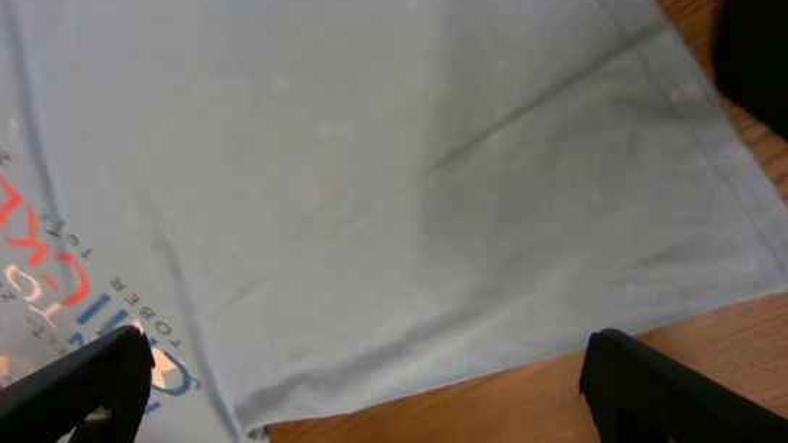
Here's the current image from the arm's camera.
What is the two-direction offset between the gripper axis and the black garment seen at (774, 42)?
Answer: 6.9 inches right, 1.6 inches up
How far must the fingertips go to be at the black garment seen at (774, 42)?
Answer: 8.9 inches
